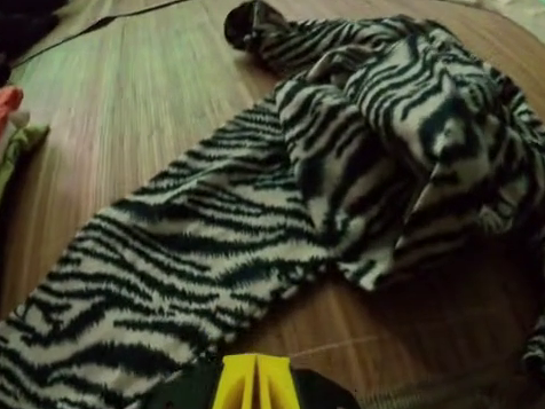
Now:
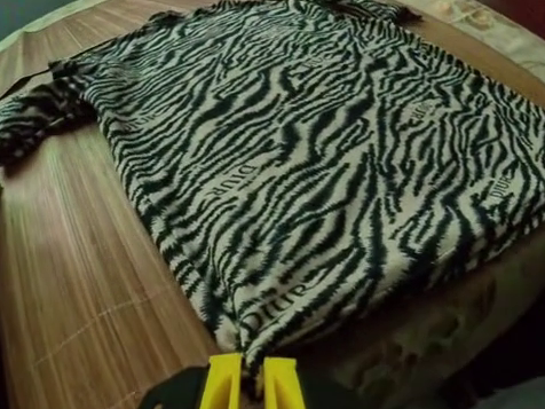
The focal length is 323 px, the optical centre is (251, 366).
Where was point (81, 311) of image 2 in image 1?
hidden
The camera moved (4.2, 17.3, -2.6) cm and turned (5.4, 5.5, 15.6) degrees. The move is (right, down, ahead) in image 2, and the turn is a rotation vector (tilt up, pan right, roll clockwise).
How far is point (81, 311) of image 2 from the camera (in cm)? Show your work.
Same point in image 1: hidden, so can't triangulate
Estimated depth: about 32.8 cm
